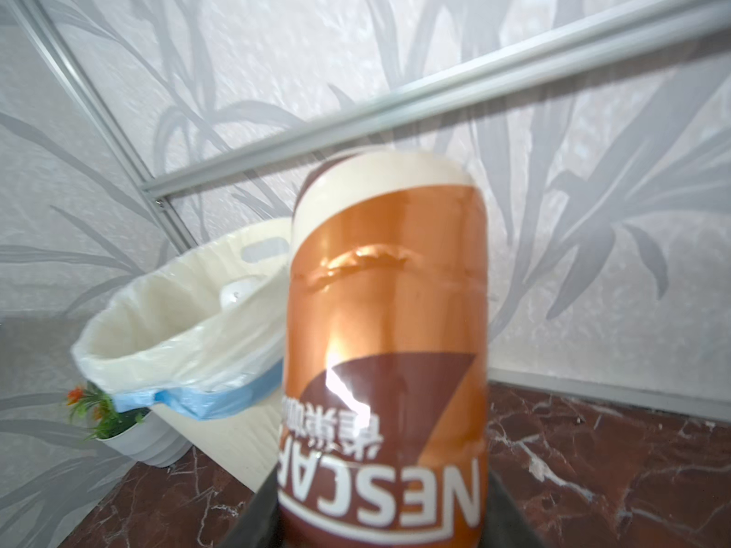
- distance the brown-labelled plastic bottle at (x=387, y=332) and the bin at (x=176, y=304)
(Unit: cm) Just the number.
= 48
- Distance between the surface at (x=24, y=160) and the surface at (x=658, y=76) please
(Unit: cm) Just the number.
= 87
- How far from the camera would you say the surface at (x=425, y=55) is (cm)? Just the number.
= 32
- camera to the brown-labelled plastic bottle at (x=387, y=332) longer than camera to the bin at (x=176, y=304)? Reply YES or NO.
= NO
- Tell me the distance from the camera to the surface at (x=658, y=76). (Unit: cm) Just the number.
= 24
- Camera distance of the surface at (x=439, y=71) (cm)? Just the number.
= 32
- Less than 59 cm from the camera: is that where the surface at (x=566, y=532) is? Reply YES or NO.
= YES
